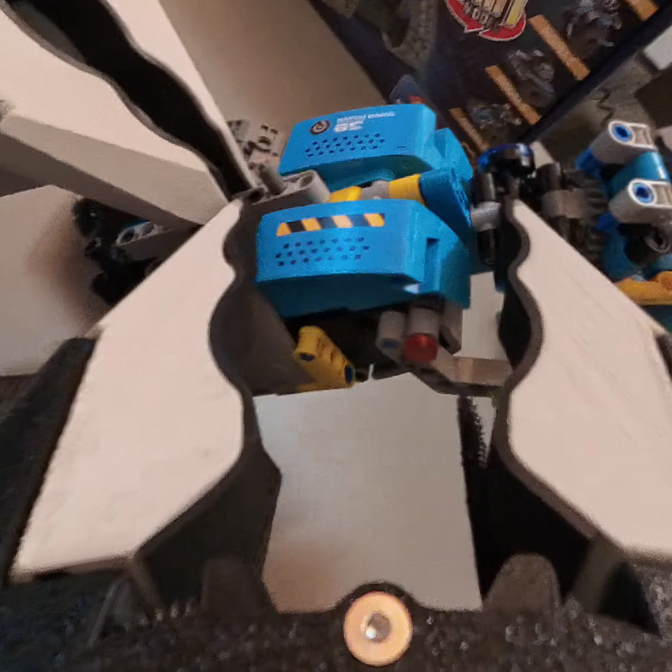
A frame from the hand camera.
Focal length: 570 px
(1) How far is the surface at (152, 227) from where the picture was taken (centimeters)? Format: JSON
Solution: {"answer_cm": 17.7}
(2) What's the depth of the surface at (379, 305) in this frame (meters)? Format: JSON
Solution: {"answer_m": 0.142}
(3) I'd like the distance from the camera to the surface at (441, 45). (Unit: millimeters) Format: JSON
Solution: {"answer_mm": 362}
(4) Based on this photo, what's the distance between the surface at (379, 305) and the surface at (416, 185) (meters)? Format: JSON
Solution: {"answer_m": 0.032}
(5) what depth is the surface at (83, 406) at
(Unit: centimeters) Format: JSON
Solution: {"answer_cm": 8.4}
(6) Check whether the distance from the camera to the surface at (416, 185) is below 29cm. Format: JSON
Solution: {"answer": true}
